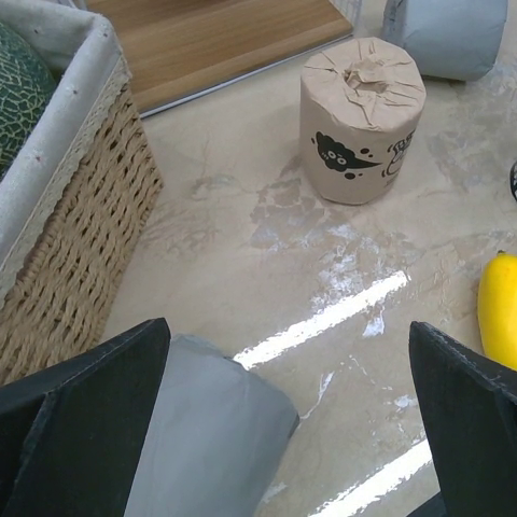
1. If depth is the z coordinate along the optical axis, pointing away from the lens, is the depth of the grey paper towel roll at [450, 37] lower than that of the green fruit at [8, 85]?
No
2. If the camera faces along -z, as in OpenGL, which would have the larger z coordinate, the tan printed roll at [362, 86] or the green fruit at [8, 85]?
The green fruit
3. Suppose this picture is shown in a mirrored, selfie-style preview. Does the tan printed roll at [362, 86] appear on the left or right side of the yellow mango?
Right
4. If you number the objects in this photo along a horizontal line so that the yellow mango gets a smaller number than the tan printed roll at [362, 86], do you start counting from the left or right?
Right
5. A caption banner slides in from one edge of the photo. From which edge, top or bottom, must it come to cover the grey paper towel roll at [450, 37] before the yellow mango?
Top
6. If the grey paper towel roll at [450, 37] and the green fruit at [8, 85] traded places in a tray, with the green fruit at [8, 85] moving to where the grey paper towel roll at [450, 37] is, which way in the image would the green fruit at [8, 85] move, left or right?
Right
